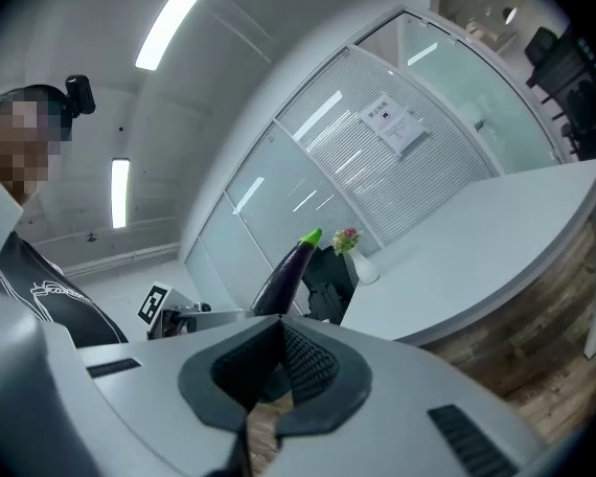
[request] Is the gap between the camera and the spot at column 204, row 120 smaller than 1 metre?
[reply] No.
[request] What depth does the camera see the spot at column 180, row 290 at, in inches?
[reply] 110.3 inches.
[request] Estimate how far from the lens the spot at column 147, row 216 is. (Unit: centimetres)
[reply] 262.9 centimetres.
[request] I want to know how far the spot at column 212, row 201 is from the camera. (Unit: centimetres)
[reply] 217.8 centimetres.
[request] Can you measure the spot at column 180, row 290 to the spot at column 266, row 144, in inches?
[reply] 130.0 inches.
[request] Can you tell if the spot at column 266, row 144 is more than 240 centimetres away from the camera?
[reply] No.
